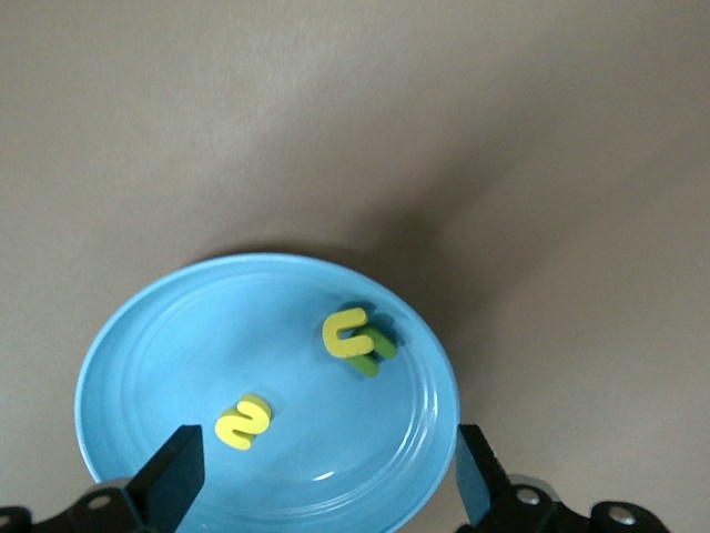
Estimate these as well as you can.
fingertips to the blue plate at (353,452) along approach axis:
3 in
